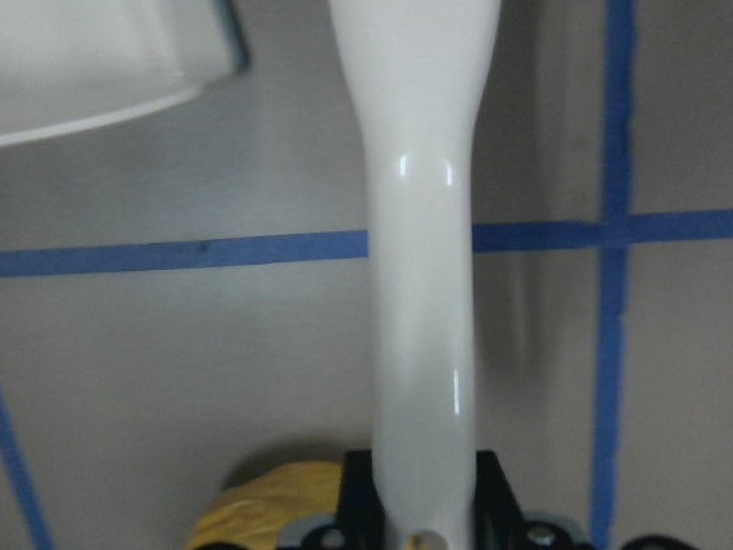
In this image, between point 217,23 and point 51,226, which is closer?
point 217,23

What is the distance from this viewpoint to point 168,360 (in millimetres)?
224

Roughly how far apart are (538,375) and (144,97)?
16.4 cm

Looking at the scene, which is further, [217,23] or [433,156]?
[217,23]

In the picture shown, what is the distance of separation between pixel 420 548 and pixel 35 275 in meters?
0.169

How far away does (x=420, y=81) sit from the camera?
121mm

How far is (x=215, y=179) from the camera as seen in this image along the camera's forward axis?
19.8 cm

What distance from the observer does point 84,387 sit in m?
0.232

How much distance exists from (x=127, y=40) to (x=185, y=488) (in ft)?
0.559

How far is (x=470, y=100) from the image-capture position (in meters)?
0.124

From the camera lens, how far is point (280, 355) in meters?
0.219

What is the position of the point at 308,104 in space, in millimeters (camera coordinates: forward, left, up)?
(188, 18, 54)

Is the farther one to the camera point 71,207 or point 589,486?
point 589,486

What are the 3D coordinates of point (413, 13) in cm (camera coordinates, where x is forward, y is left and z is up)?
(11.9, -1.0, 5.3)

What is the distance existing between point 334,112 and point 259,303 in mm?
72

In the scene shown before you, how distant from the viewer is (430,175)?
0.122 metres

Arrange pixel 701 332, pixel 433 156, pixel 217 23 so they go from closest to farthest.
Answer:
1. pixel 433 156
2. pixel 217 23
3. pixel 701 332

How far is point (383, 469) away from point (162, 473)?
14.7 cm

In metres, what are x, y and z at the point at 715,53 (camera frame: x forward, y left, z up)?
(0.172, -0.104, 0.066)

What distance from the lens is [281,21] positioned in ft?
0.589

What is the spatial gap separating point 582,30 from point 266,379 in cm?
15.9

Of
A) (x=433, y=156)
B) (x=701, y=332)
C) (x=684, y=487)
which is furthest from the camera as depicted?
(x=684, y=487)

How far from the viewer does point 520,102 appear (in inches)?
7.15
